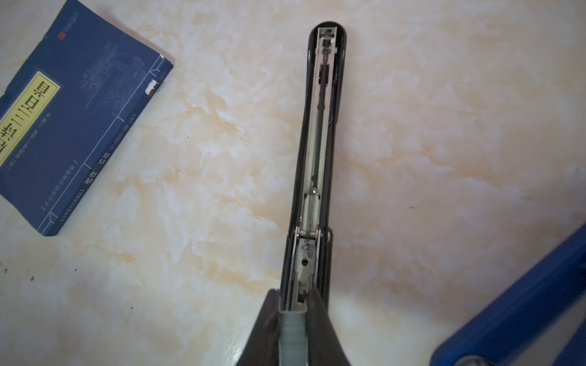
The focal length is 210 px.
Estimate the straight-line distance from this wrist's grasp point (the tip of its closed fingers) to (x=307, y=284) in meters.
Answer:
0.03

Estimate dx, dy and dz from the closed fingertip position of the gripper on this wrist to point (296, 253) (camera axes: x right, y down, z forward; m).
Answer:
(0.004, -0.011, 0.028)

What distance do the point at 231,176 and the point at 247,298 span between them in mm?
88

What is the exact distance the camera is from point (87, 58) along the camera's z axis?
204 millimetres

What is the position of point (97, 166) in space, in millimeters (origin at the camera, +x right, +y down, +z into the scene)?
(-178, -15, 188)

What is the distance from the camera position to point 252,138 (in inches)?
6.79

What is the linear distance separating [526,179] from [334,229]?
128 mm

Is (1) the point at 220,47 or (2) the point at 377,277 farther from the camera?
(1) the point at 220,47

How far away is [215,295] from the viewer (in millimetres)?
154

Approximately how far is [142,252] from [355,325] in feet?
0.57

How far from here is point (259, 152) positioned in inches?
6.65

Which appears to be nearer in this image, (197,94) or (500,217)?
(500,217)

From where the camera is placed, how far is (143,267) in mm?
168

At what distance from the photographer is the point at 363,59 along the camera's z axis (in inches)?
6.64

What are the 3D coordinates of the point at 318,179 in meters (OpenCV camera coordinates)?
(0.018, -0.002, 0.132)

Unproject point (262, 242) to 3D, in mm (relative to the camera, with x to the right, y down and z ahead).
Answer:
(-22, 42, 155)

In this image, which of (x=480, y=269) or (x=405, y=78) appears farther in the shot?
(x=405, y=78)

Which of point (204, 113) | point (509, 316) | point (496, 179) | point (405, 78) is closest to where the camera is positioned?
point (509, 316)

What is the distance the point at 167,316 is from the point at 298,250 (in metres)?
0.12

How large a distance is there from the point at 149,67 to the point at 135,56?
0.067 feet

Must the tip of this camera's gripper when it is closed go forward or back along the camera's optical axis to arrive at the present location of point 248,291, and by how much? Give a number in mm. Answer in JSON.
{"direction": "forward", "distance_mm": 56}

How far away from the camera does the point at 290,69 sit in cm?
17.8

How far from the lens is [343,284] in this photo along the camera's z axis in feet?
0.46

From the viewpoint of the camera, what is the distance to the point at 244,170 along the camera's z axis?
0.17 m

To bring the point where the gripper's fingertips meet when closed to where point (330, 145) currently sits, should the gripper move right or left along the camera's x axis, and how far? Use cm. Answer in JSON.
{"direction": "right", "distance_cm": 2.7}

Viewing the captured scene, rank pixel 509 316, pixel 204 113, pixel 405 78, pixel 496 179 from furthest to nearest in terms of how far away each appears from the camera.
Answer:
pixel 204 113 → pixel 405 78 → pixel 496 179 → pixel 509 316

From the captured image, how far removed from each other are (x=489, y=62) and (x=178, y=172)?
0.845 ft
